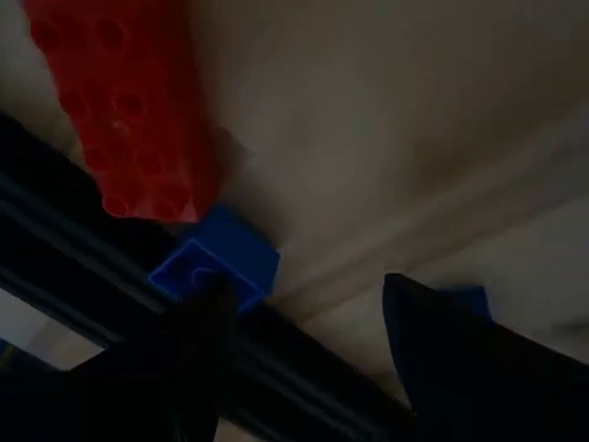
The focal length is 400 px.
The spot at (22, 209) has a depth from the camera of 12.7 cm.
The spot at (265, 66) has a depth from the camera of 10.3 cm.
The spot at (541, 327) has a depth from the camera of 14.5 cm.
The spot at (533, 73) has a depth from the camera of 9.3 cm.
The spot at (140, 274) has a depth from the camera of 13.9 cm.
